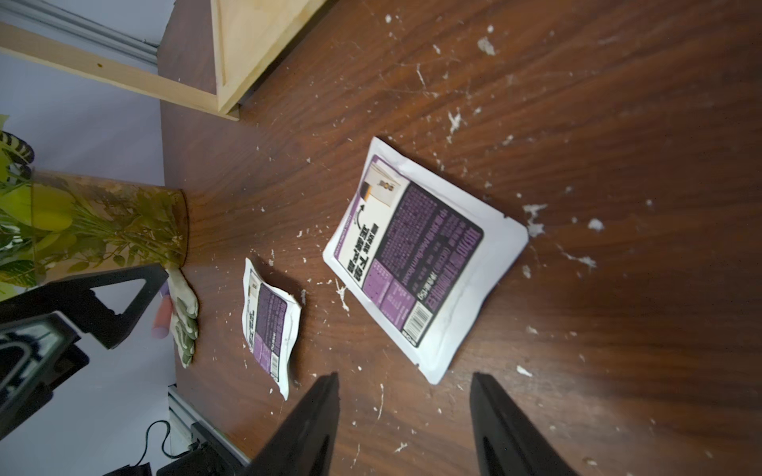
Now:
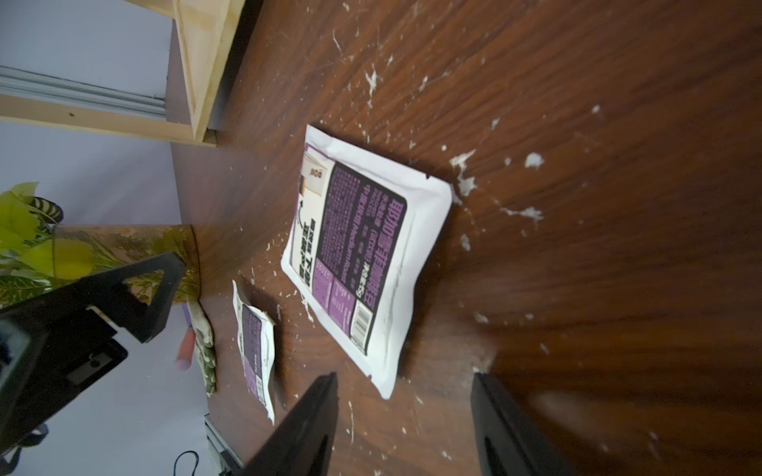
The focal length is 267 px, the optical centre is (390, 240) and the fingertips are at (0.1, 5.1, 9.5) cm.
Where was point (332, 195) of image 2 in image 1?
[404, 209]
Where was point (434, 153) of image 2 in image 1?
[509, 197]
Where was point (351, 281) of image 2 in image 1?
[414, 285]
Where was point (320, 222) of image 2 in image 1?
[385, 229]
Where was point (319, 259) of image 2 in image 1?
[377, 260]
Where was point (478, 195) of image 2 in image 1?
[545, 239]
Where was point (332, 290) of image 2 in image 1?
[389, 288]
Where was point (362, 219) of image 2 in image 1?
[435, 236]
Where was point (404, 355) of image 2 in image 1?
[457, 351]
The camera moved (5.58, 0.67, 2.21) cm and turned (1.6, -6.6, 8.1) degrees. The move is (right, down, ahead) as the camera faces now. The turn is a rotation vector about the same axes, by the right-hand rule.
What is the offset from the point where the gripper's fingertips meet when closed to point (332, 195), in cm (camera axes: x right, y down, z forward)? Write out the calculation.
In image 1: (404, 209)
Lens distortion: small
Without the rotation = (404, 209) rotated by (-1.6, 6.6, -8.1) degrees = (431, 212)
Parallax in x = 431 - 332 = 99 px
Pixels from centre = 431 - 390 = 41 px
Depth = (focal length × move right - pixels from centre × move ahead) / parallax = (267 × 5.58 - 41 × 2.21) / 99 = (1489.86 - 90.61) / 99 = 1399.25 / 99 = 14.1 cm
Right of the camera ≈ -3.1 cm
Down from the camera ≈ -2.2 cm
Offset = (right, down, depth) - fingertips = (-3.1, -2.2, 14.1) - (0.1, 5.1, 9.5) = (-3.2, -7.3, 4.6) cm
Between the fingers? no
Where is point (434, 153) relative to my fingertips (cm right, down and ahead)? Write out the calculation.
In image 1: (509, 197)
Lens distortion: small
Without the rotation = (509, 197) rotated by (-1.6, 6.6, -8.1) degrees = (540, 183)
Parallax in x = 540 - 434 = 106 px
Pixels from centre = 540 - 390 = 150 px
Depth = (focal length × move right - pixels from centre × move ahead) / parallax = (267 × 5.58 - 150 × 2.21) / 106 = (1489.86 - 331.5) / 106 = 1158.36 / 106 = 10.9 cm
Right of the camera ≈ 1.8 cm
Down from the camera ≈ -3.3 cm
Offset = (right, down, depth) - fingertips = (1.8, -3.3, 10.9) - (0.1, 5.1, 9.5) = (1.7, -8.4, 1.4) cm
Between the fingers? no
